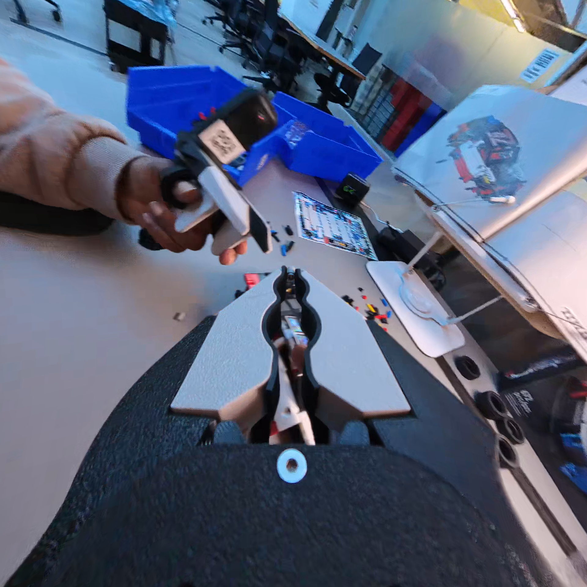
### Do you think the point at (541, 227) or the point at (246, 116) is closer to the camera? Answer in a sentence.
Comparing how far the point at (541, 227) and the point at (246, 116) are from the camera, the nearer is the point at (246, 116).

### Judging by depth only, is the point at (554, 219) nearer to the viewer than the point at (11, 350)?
no

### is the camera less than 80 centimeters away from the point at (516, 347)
no

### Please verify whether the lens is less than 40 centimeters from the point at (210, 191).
yes

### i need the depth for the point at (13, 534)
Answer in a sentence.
The camera is separated from the point at (13, 534) by 15.4 centimeters.

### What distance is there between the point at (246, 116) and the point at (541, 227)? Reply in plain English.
Straight-line distance, the point at (246, 116) to the point at (541, 227): 40.4 centimeters.

